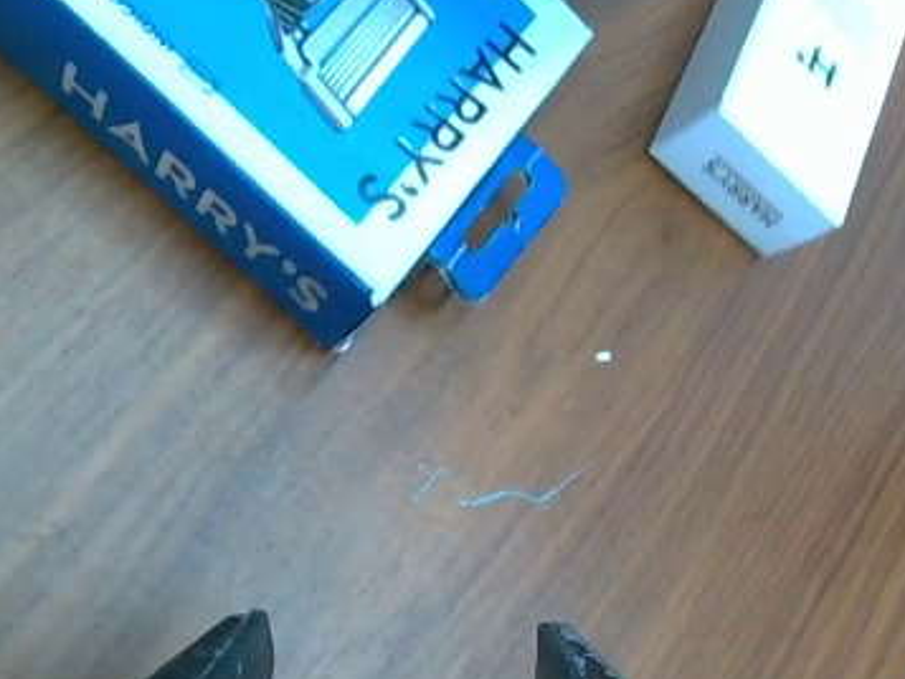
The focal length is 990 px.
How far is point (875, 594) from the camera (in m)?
0.337
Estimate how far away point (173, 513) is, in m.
0.228
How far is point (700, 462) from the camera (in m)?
0.308
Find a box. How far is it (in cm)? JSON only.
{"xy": [784, 84], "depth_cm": 30.4}
